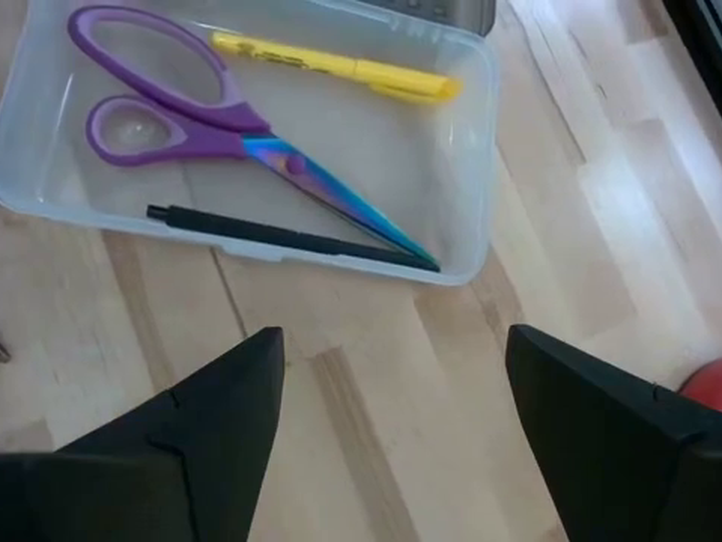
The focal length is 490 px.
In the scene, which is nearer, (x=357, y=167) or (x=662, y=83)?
(x=357, y=167)

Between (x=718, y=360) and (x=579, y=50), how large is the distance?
8.47 inches

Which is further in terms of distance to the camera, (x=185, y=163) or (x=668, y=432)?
(x=185, y=163)

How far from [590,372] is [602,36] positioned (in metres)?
0.331

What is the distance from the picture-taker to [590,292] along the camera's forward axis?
28.5 centimetres

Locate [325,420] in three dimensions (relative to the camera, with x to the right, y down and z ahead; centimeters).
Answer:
(-1.7, 7.2, 23.5)

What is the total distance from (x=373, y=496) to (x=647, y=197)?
24.7 cm

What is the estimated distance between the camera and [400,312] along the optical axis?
0.254 m

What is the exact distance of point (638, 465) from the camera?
0.218 feet

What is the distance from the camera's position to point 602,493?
0.074 meters

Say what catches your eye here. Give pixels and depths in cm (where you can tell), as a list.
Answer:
- yellow marker [333, 63]: 25.6 cm
- black pen [289, 238]

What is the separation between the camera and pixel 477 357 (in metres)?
0.260

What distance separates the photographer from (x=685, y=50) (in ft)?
1.143

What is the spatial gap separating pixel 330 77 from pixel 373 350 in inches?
5.86

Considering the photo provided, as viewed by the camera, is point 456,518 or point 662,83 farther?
point 662,83

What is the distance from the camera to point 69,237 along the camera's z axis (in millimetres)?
224

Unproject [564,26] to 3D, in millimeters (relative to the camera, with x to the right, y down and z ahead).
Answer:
(136, -163, 325)

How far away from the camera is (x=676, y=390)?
286 millimetres
